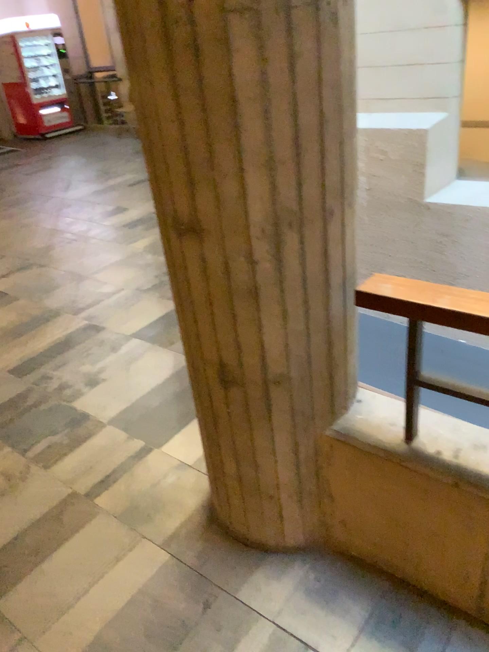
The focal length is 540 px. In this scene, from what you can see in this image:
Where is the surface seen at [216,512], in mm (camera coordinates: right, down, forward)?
(-91, 656, 1839)

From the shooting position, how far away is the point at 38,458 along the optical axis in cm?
230

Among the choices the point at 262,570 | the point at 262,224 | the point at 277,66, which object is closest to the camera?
the point at 277,66

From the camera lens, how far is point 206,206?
1230mm

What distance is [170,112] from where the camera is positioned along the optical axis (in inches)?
45.2

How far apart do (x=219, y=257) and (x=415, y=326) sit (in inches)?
20.0

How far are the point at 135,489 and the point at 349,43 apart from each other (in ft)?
5.45

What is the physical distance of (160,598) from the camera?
1.65 m

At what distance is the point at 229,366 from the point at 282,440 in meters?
0.29

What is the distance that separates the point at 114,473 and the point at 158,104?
1.51 metres

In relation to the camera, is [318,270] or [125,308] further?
[125,308]

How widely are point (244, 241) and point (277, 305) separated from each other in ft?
0.61

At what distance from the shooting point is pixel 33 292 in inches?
152

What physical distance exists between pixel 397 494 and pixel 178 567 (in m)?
0.75

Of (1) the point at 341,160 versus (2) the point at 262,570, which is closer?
(1) the point at 341,160

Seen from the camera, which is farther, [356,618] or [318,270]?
[356,618]

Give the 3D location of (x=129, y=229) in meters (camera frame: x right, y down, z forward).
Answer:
(-1.04, -0.82, 4.95)

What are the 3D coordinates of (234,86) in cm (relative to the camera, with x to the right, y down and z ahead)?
(-2, -47, 109)

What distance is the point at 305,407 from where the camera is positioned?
1.50m

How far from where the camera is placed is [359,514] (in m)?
1.63

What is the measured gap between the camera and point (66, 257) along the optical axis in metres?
4.46

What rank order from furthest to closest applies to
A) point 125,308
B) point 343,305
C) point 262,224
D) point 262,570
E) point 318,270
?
point 125,308, point 262,570, point 343,305, point 318,270, point 262,224

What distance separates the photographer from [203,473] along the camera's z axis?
2064 millimetres
